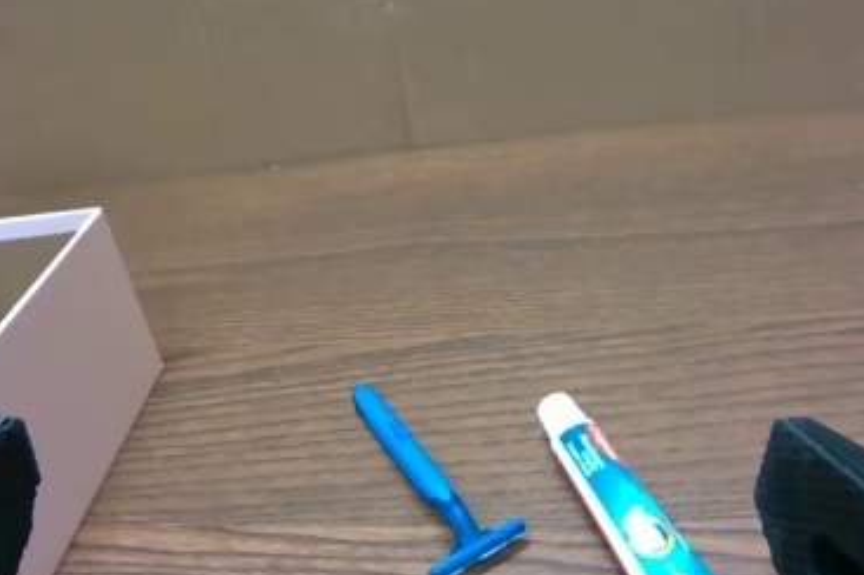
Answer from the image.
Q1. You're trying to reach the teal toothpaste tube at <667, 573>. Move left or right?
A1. Right.

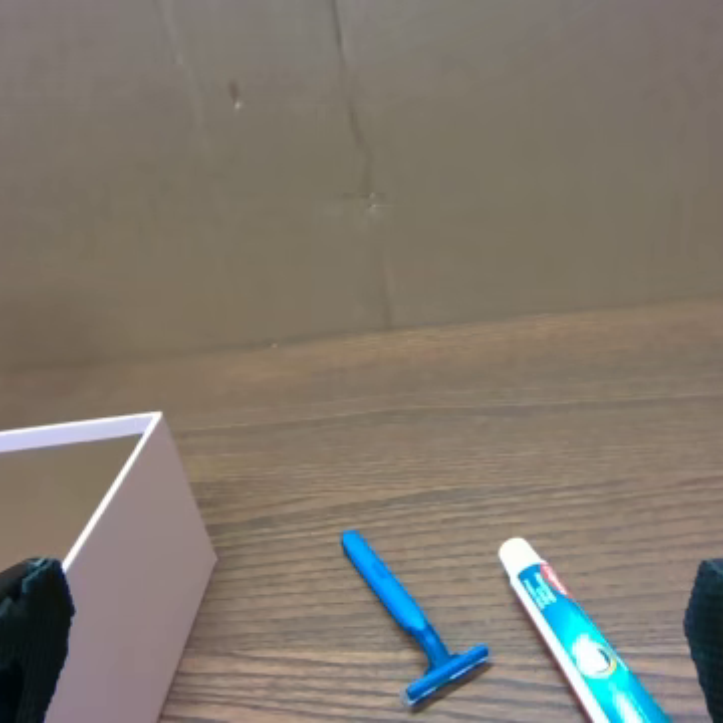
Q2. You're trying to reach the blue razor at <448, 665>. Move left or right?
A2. Right.

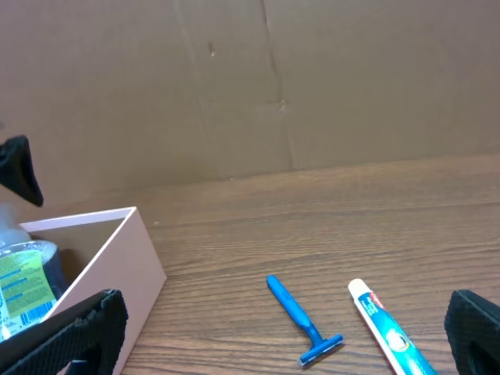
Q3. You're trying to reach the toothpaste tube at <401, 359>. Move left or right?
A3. Right.

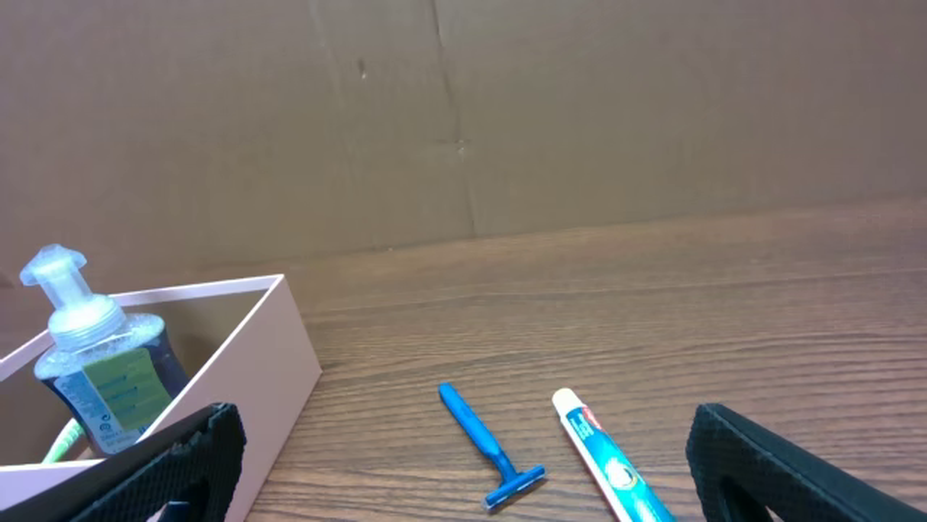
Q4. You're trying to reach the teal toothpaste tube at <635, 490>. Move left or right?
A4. Right.

